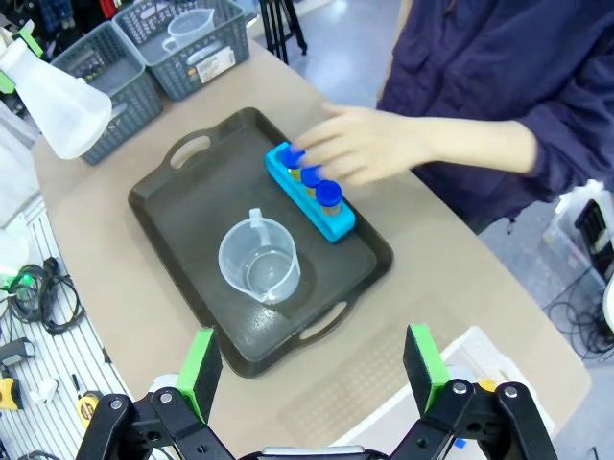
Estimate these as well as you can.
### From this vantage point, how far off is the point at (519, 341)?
About 46.3 cm

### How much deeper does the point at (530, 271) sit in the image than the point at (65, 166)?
About 73.1 cm

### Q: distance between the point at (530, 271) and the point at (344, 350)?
About 131.0 cm

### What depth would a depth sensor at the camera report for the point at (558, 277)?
About 134.6 cm

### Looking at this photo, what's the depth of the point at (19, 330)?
About 64.9 cm

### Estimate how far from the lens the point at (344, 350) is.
About 48.3 cm

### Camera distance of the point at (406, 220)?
About 54.4 cm

